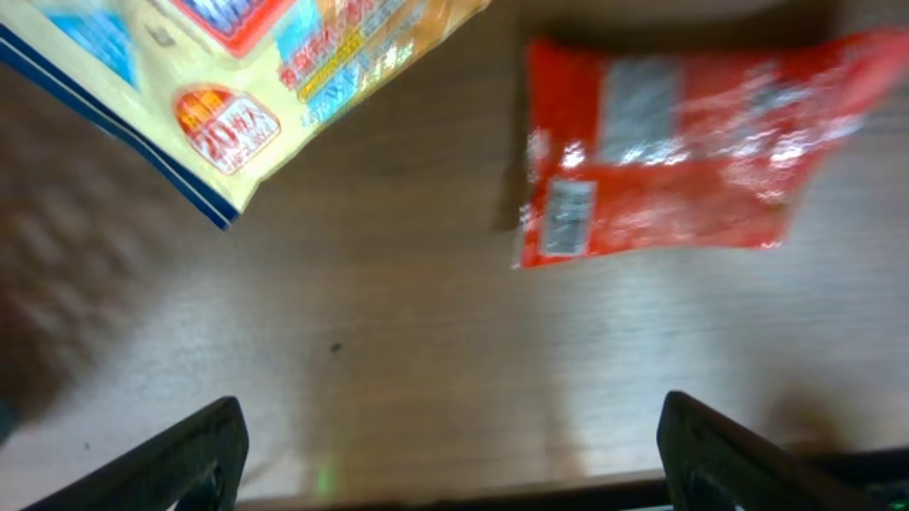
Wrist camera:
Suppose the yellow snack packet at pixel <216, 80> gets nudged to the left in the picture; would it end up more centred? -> no
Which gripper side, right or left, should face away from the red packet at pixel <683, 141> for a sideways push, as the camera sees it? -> left
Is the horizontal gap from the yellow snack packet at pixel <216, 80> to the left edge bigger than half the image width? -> no
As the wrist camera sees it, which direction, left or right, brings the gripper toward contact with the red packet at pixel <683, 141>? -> right
